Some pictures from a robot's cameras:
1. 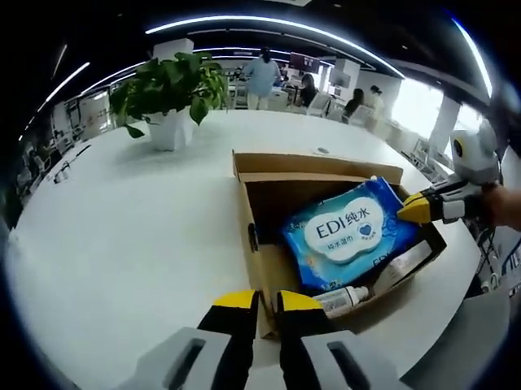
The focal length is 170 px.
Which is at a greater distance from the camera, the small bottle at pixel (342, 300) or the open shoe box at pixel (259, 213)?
the open shoe box
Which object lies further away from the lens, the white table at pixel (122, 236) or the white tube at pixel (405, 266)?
the white table
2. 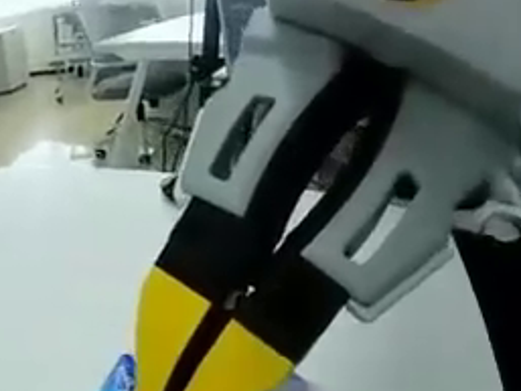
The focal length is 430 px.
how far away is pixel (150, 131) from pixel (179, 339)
235.2 centimetres
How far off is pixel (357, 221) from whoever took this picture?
10.4 centimetres
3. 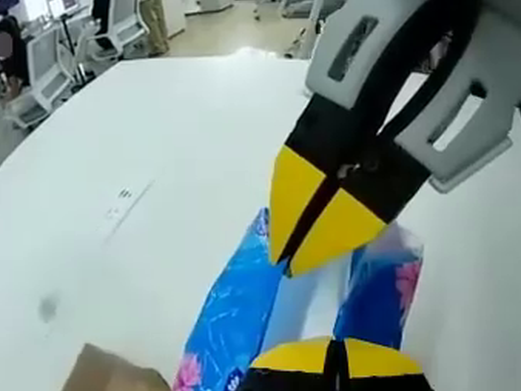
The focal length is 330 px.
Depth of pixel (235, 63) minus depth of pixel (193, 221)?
33.9 centimetres
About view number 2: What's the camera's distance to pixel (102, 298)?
37.8 centimetres
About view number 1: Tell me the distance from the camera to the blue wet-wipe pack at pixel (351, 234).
18.7 centimetres
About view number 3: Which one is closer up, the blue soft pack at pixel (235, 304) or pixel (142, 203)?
the blue soft pack at pixel (235, 304)
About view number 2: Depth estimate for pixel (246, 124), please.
11.7 centimetres
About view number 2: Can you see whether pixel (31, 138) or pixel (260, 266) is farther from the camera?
pixel (31, 138)
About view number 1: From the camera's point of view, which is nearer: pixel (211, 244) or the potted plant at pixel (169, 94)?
pixel (211, 244)
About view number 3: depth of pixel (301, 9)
217.6 centimetres
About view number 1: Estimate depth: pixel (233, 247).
23.1 centimetres
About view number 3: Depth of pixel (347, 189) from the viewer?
10.4 centimetres
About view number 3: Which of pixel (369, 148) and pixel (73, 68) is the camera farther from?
pixel (73, 68)
